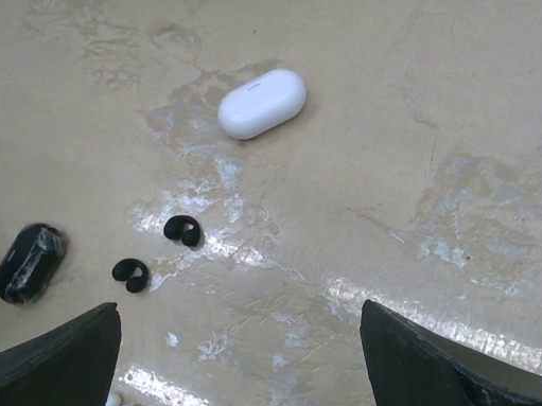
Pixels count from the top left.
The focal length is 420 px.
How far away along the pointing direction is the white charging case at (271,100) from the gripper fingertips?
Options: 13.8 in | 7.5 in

7.5 in

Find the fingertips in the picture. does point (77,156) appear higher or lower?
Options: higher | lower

higher

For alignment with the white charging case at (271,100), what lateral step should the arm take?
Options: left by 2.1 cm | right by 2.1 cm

right by 2.1 cm

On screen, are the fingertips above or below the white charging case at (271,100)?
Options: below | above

below

